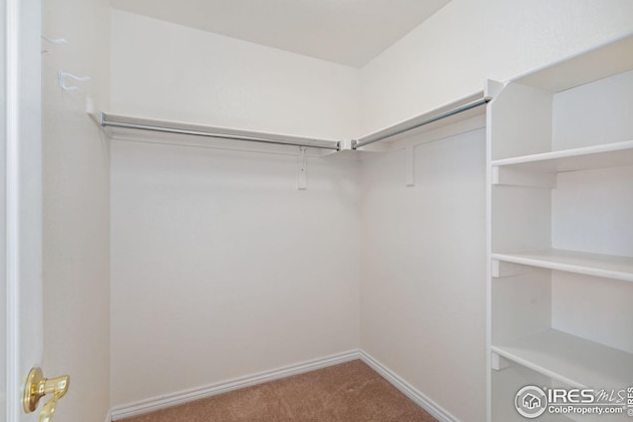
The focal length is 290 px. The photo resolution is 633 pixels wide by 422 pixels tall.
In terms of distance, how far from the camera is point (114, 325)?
186cm

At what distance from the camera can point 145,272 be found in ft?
6.33

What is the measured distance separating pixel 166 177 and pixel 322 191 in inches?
46.3

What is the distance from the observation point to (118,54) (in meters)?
1.86

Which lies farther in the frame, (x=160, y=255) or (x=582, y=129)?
(x=160, y=255)

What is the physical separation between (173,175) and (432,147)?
5.76 ft

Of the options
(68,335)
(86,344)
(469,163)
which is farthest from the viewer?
(469,163)

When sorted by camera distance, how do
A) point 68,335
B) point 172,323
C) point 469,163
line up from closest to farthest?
point 68,335, point 469,163, point 172,323

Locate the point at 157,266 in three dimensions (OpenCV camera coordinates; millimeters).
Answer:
(-1060, 369, 1963)

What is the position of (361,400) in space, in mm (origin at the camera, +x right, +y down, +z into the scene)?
(315, 1323, 2046)

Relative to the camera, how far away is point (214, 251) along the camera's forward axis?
6.95 feet

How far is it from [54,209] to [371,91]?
2263mm

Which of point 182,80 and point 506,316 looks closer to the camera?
point 506,316

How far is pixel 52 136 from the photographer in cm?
94

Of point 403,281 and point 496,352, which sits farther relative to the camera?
point 403,281

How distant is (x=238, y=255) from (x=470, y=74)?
6.24ft

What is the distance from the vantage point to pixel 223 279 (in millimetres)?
2148

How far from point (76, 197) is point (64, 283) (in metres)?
0.35

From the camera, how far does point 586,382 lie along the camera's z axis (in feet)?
3.08

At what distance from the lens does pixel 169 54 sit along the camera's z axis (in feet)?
6.51

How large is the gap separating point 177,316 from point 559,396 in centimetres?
212

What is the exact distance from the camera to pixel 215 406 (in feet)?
6.53

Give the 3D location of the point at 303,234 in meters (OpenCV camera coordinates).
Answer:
(-0.11, 0.19, 2.41)
